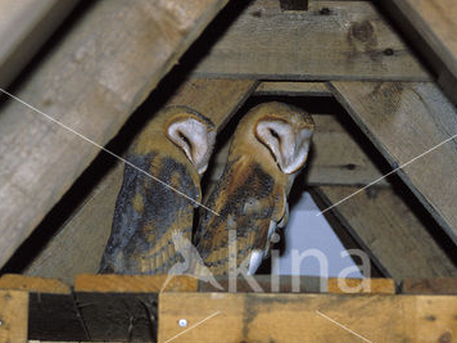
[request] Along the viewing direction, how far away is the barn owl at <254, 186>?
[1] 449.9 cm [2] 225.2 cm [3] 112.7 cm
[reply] 2
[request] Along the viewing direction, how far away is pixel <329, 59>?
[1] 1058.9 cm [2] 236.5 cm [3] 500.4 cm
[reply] 2
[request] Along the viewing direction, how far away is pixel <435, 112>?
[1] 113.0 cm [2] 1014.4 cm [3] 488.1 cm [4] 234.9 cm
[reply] 4
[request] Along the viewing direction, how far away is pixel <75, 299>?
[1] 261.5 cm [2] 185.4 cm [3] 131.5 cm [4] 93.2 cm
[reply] 2
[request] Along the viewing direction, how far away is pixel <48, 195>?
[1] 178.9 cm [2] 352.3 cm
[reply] 1
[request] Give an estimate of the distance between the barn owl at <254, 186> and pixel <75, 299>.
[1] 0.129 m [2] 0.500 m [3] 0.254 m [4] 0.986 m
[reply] 2
